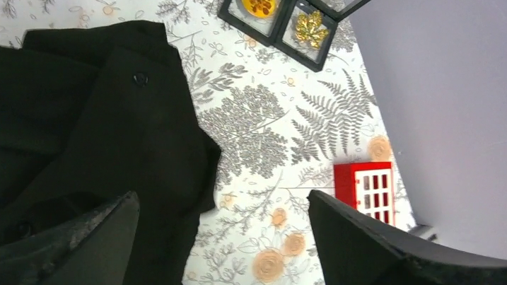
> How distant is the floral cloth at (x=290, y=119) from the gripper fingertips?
Around 23.8 cm.
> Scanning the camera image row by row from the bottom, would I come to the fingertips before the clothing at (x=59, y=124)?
Yes.
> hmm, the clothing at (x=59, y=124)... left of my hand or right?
Left.
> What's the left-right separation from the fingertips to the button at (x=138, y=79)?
Left by 7.4 cm.
